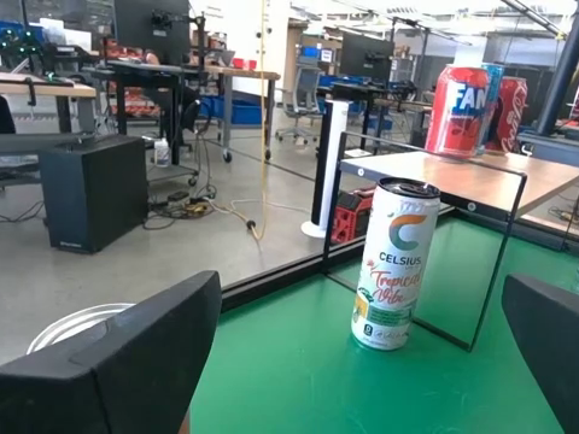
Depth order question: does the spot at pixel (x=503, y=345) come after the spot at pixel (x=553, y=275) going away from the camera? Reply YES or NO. NO
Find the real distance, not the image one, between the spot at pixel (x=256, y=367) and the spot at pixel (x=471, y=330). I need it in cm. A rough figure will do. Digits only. 23
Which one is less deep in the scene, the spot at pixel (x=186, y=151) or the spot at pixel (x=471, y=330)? spot at pixel (x=471, y=330)
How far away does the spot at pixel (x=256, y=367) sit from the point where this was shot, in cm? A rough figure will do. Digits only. 34
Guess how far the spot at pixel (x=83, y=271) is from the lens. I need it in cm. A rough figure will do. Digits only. 199
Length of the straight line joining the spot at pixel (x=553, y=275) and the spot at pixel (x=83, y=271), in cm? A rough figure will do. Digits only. 201
